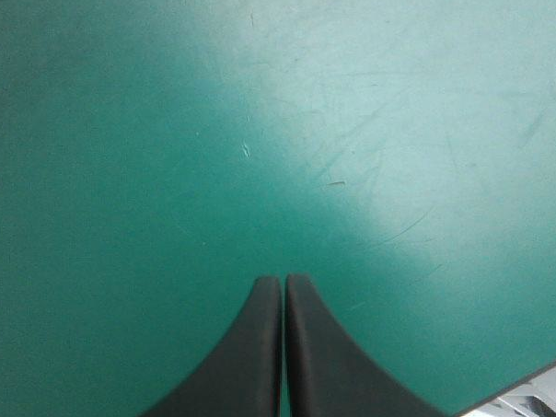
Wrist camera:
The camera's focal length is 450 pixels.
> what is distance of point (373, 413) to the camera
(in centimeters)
6
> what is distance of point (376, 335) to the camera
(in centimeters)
22
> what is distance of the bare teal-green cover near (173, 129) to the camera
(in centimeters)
24
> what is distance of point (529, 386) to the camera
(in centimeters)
22
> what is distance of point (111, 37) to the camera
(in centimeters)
24
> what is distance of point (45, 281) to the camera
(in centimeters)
25
